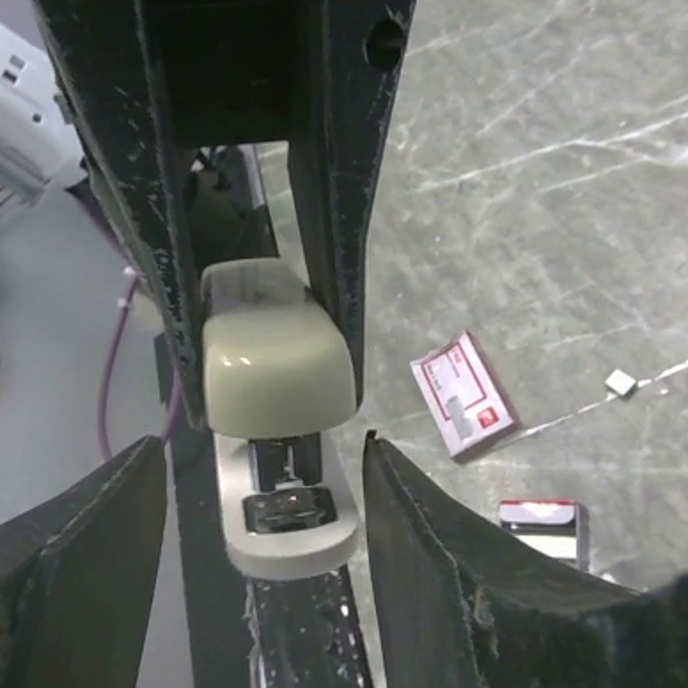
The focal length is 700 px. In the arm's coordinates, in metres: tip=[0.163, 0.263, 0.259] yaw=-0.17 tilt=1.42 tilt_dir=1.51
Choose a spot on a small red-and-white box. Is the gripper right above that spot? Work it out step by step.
Small red-and-white box: pixel (470, 408)
Spot straight below the gripper: (263, 455)
Error right in the image ≈ -0.033 m (as if seen from straight overhead; perspective puts the point's pixel right of the landing spot)
Error up in the image ≈ 0.113 m
Image right, in the arm's axes = (cos(yaw), sin(yaw)) = (cos(-0.17), sin(-0.17)) = (0.986, -0.169)
Image up, in the arm's axes = (-sin(yaw), cos(yaw)) = (0.169, 0.986)
Move = error right * image right + error up * image up = -0.033 * (0.986, -0.169) + 0.113 * (0.169, 0.986) = (-0.013, 0.117) m
Target = tip + move = (0.163, 0.263) + (-0.013, 0.117) = (0.150, 0.380) m
Distance to move = sqrt((-0.013)^2 + 0.117^2) = 0.118 m
Lined up (within 0.02 m)? 0.118 >= 0.02, so no
